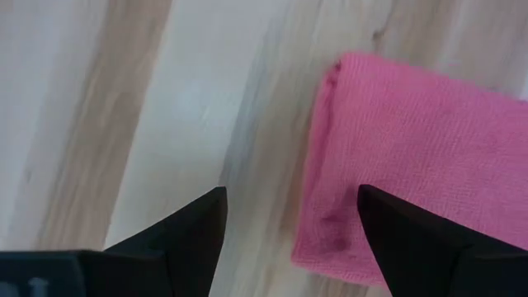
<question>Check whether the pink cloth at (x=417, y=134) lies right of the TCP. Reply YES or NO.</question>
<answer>YES</answer>
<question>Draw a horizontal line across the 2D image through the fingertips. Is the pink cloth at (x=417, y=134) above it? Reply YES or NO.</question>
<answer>YES.</answer>
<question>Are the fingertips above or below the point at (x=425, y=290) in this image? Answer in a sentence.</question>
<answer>The fingertips appear above the point at (x=425, y=290) in the image.</answer>
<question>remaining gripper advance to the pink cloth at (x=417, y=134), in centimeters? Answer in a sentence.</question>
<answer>The remaining forward travel before the fingers are even with the pink cloth at (x=417, y=134) is 1.6 centimeters.</answer>
